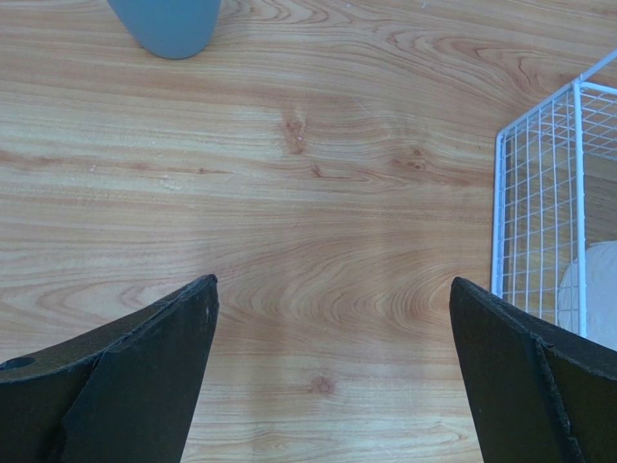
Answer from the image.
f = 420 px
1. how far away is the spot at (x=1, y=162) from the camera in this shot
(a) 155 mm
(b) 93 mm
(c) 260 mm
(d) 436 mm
c
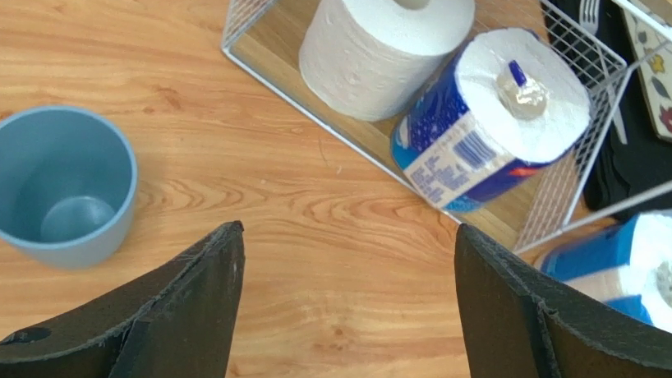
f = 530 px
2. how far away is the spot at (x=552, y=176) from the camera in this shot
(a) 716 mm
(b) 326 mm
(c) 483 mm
c
